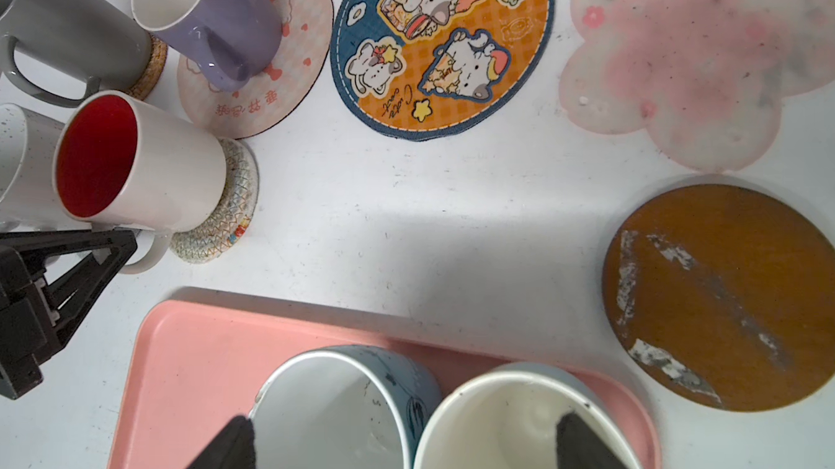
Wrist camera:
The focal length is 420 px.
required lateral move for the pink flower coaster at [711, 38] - Right
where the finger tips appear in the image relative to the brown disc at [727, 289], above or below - Below
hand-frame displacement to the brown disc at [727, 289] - Right 16.7 cm; down 4.9 cm; forward 11.4 cm
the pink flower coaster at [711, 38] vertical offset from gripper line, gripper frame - Up 5.5 cm
